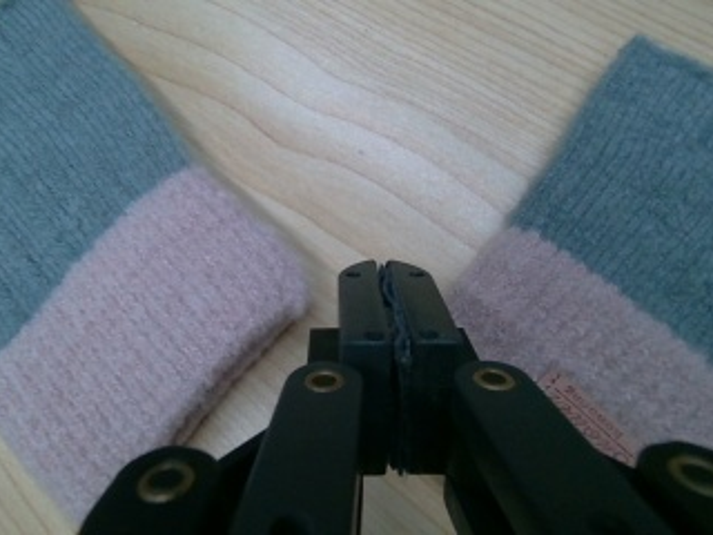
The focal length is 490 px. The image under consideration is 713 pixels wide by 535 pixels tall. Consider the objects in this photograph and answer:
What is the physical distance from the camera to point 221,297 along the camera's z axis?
0.114 meters

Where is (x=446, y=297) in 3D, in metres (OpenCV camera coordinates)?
(0.023, 0.008, 0.127)

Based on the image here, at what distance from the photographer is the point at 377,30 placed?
0.150 meters

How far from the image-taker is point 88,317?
0.116m

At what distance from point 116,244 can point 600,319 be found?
0.124 m

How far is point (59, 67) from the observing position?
0.148 m

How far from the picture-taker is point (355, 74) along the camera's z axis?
14.7cm

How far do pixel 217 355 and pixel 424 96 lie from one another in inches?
3.67

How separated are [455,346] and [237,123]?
0.339 feet

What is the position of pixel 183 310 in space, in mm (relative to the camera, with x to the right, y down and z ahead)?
(-41, 10, 114)

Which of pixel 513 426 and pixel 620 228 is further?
pixel 620 228

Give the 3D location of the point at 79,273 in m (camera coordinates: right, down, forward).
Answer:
(-0.071, 0.001, 0.120)

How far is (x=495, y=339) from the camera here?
12.3 cm

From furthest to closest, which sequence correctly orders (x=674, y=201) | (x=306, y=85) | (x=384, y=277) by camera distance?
(x=306, y=85), (x=674, y=201), (x=384, y=277)

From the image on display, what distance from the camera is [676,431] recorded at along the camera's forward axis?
114 millimetres

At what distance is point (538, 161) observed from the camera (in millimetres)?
135

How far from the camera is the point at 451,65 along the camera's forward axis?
0.145 meters

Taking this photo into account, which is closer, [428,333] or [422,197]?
[428,333]

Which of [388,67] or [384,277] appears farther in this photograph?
[388,67]

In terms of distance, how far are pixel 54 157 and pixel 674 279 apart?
0.170 m

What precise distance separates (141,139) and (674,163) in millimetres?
144

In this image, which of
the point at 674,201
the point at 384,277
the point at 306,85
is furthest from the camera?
the point at 306,85
